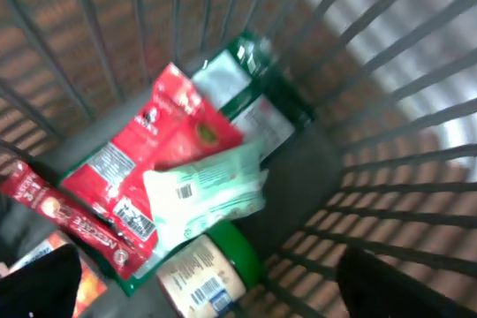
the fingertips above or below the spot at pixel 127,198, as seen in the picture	below
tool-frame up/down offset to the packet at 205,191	7.5 cm down
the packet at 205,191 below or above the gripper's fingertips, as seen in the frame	above
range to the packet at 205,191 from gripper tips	17.8 cm
